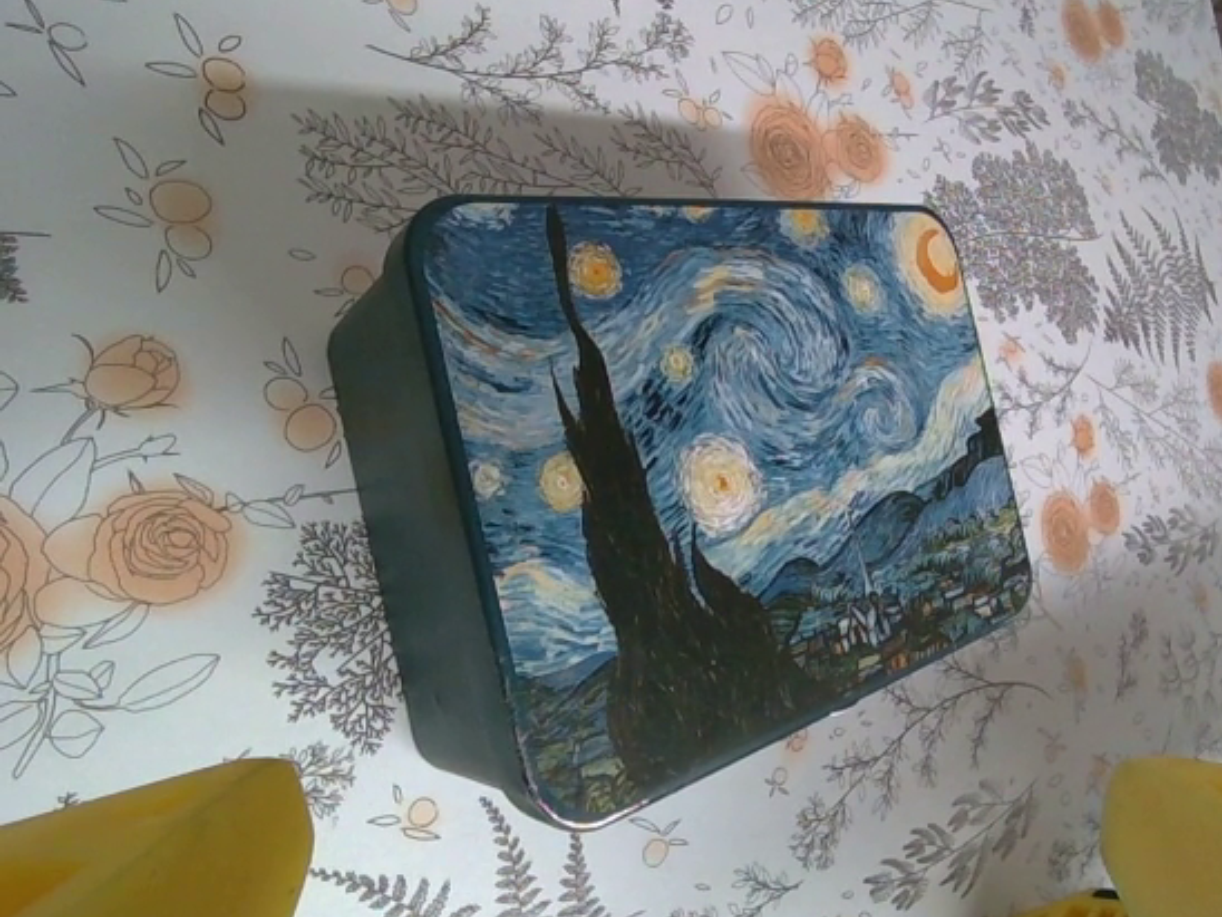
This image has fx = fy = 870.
**Need the starry-painted box's length. Report lengths in meters.**
0.180

**From this photo, how wide is the starry-painted box, in meters?**
0.126

